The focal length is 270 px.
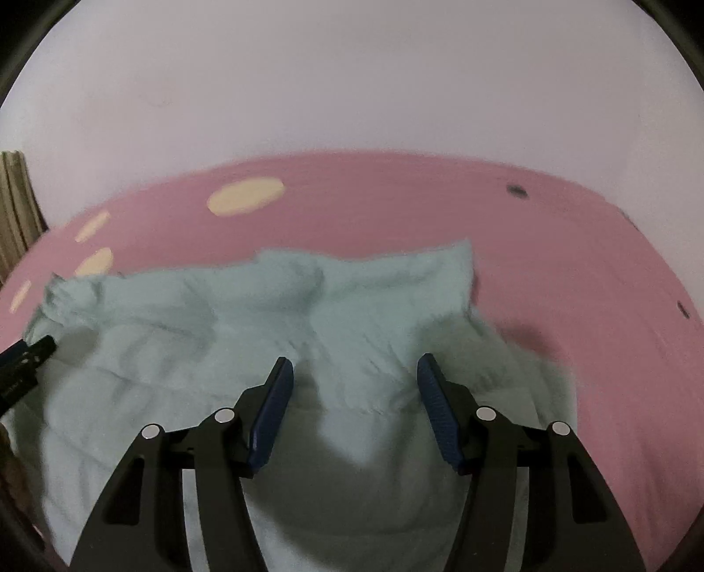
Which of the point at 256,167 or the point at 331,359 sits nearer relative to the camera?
the point at 331,359

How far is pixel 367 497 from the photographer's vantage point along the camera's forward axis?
0.317ft

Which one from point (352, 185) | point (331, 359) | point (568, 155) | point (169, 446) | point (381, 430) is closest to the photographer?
point (169, 446)

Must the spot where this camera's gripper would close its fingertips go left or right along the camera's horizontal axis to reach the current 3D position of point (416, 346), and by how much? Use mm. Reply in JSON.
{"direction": "right", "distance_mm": 33}

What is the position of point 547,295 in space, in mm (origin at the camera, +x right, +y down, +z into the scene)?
(168, 0, 195)

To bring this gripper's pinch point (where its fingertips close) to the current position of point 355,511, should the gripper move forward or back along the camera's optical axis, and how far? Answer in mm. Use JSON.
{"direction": "back", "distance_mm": 37}

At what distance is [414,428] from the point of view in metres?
0.118

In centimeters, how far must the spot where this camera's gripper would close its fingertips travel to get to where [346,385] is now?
1.3

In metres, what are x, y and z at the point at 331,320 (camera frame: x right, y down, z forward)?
(-0.014, 0.015, 0.161)

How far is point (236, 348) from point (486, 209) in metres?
0.301

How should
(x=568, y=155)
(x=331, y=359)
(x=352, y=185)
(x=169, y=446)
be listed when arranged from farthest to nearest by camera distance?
1. (x=568, y=155)
2. (x=352, y=185)
3. (x=331, y=359)
4. (x=169, y=446)

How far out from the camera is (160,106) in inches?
13.78

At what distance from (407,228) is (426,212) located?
41 millimetres

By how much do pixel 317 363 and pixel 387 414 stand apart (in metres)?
0.047

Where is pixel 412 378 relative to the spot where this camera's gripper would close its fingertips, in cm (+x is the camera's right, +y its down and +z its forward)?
(2.8, 0.7, 0.6)

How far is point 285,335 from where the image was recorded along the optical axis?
157 millimetres

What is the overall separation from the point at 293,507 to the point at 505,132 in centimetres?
59.9

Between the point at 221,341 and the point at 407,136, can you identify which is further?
the point at 407,136

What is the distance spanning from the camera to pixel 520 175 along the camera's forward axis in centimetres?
38.0

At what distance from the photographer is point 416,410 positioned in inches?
4.89

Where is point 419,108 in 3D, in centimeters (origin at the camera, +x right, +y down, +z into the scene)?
(11.3, -32.9, 38.8)

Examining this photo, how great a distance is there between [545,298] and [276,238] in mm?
257

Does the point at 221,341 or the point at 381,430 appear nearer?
the point at 381,430

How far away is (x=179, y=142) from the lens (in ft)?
1.369

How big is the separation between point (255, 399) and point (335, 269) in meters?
0.103

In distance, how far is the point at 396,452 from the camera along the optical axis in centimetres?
11.1

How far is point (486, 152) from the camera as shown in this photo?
1.423ft
